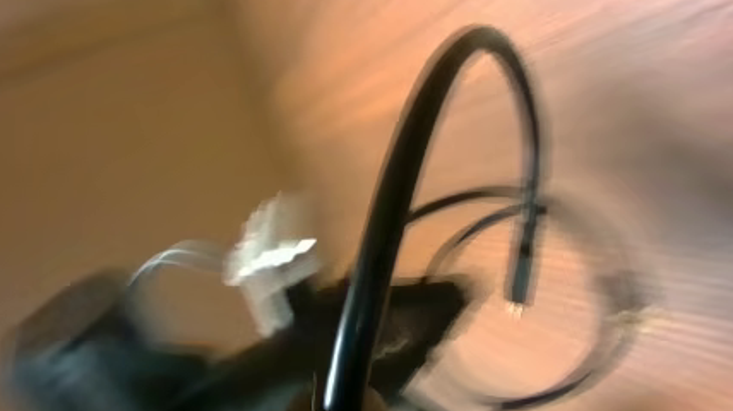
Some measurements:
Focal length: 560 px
The surface at <709, 319> is at a depth of 31.2 centimetres.
The surface at <639, 247> and the surface at <709, 319> sit about 5.2 centimetres from each other.
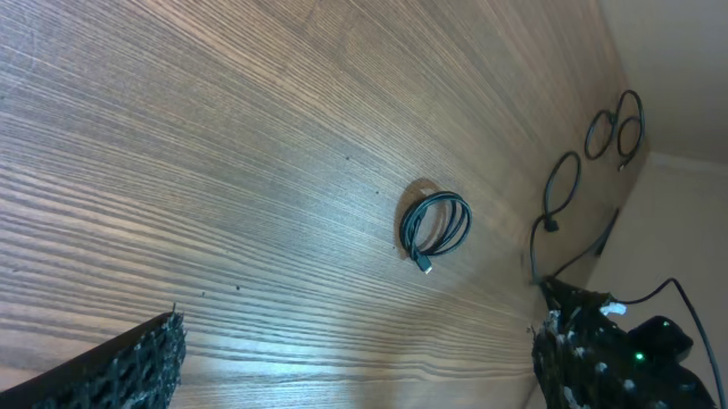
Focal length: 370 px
The surface at <586, 390> is at a depth of 7.6 centimetres.
The surface at <586, 390> and the surface at <447, 392> sit about 64.7 centimetres from each other.
